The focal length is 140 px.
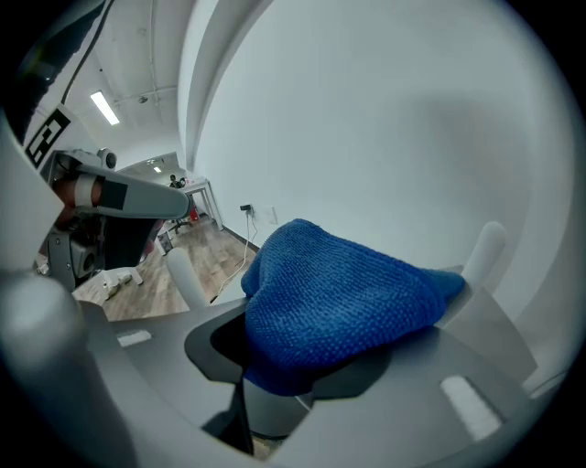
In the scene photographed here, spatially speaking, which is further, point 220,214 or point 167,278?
point 220,214

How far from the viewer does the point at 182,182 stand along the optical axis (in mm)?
2560

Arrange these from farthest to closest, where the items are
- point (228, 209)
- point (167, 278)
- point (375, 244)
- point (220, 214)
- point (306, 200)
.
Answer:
point (220, 214)
point (228, 209)
point (167, 278)
point (306, 200)
point (375, 244)

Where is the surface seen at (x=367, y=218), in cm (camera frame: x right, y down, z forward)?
(19.7, -3.4, 34.0)

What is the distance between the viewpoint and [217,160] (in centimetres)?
109.3

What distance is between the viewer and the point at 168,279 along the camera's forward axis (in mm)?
914

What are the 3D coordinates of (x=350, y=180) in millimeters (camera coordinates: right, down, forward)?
(149, -135, 336)

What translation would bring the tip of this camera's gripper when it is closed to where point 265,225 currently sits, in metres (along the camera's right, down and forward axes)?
(-0.159, -0.092, 0.698)

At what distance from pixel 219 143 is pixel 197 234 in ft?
5.40

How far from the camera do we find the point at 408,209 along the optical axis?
0.25 m

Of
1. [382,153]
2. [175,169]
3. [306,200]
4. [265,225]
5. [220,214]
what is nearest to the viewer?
[382,153]

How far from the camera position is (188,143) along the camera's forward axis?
5.457ft

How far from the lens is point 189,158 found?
2356mm

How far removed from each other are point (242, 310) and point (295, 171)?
18.74 inches

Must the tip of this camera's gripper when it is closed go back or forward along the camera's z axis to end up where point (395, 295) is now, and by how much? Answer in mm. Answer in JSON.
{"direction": "back", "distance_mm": 58}

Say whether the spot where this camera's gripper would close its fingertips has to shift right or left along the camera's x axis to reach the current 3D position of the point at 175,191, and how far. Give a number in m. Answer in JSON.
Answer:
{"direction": "left", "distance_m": 0.087}

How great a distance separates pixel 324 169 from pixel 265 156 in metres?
0.31

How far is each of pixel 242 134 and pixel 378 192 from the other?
2.383 ft

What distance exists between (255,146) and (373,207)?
583 mm

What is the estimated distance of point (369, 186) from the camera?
0.30 meters

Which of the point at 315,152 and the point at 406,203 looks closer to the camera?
the point at 406,203

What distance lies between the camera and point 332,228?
1.451ft

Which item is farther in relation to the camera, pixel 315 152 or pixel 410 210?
pixel 315 152

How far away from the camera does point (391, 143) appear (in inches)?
8.89

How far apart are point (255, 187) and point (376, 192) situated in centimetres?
60.9

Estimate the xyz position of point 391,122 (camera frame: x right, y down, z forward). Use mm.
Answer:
(202, -225, 205)

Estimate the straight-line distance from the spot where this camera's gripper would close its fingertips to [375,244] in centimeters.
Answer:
33.4
